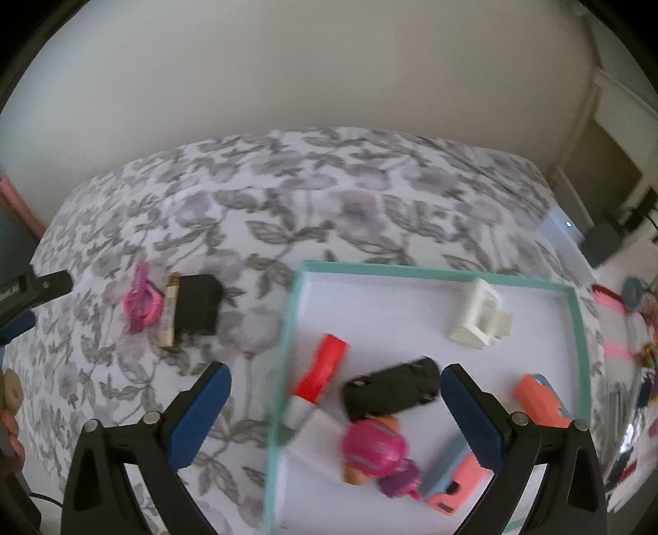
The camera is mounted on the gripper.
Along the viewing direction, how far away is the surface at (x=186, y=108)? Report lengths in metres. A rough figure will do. 0.34 metres
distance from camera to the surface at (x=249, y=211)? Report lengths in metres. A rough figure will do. 0.28 metres
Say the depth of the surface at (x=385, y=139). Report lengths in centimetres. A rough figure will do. 34 centimetres
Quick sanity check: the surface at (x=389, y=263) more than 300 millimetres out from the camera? no
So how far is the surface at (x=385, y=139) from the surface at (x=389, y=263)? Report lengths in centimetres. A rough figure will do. 23 centimetres
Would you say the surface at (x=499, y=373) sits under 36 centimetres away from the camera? yes
